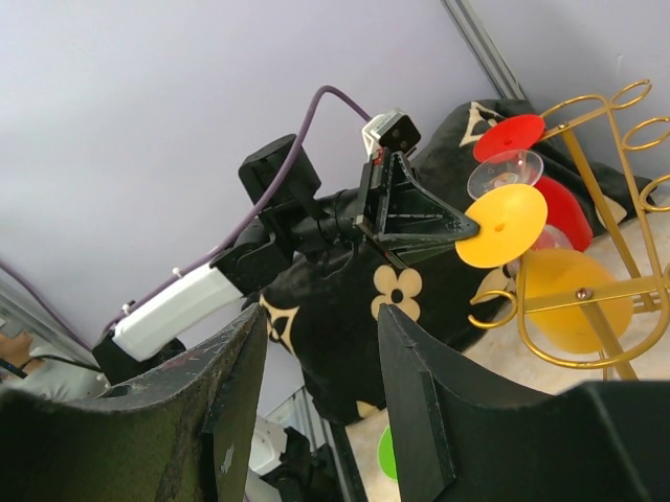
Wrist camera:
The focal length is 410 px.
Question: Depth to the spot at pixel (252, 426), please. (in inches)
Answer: 4.6 in

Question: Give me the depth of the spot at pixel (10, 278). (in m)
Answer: 0.783 m

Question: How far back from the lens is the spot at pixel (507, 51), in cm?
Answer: 77.6 cm

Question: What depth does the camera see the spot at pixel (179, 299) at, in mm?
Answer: 472 mm

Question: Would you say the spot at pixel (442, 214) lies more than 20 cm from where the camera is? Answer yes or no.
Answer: Yes

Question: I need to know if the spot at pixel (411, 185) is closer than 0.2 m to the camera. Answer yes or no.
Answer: No

